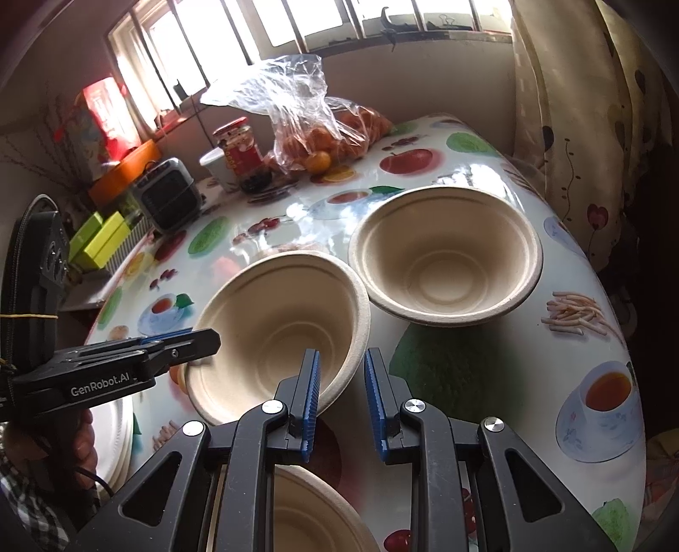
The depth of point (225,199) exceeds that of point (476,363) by 31.3 centimeters.
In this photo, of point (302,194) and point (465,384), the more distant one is point (302,194).
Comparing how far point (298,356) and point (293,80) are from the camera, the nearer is point (298,356).
